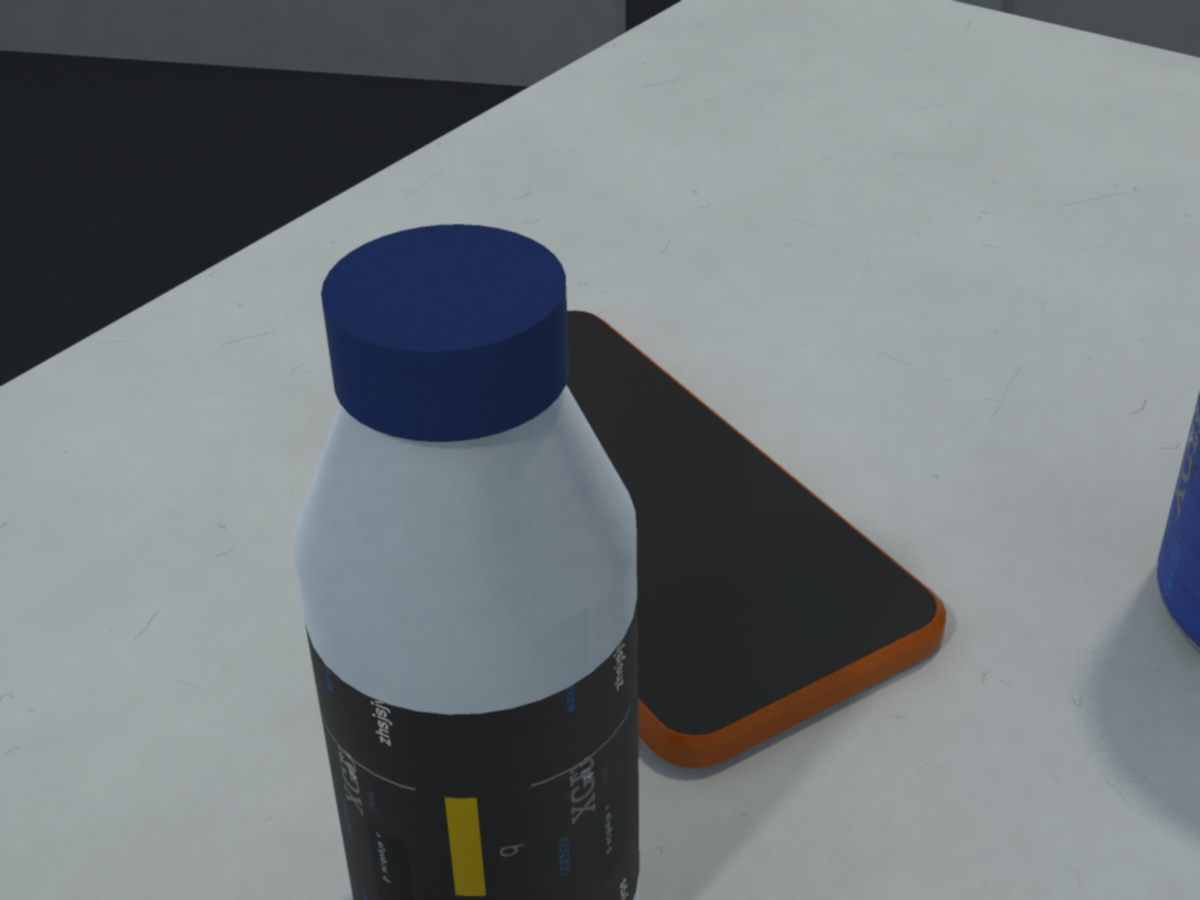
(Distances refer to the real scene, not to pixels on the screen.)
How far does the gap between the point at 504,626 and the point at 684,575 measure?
0.132 m

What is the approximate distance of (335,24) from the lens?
2761 mm

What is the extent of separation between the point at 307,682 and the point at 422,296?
0.475 ft

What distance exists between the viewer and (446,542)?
0.657 feet

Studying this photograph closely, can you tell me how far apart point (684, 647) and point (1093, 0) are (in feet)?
7.881

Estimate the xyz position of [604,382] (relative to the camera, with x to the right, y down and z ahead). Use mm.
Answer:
(1, -16, 388)

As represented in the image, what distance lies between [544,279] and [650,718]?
12.5 centimetres

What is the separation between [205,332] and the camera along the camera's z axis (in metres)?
0.424

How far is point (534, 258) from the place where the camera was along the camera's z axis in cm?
20.4

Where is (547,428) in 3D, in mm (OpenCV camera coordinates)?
(-7, -3, 203)

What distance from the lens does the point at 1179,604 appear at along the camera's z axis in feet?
1.052

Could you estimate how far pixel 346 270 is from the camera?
202 mm

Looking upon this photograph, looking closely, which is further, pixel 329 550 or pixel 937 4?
pixel 937 4

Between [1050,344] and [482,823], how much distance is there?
0.242m

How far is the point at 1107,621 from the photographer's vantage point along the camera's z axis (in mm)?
331

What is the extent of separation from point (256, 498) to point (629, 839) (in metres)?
0.153

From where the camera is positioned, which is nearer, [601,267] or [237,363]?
[237,363]

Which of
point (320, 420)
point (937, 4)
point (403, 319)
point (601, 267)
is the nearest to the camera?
point (403, 319)

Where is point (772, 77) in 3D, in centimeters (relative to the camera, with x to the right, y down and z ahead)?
(5.8, -12.5, 54.4)

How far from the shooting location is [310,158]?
255.9 cm

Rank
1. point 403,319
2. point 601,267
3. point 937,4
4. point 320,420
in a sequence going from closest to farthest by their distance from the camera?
point 403,319 → point 320,420 → point 601,267 → point 937,4

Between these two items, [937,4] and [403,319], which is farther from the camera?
[937,4]

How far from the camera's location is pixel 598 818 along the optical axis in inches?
9.24
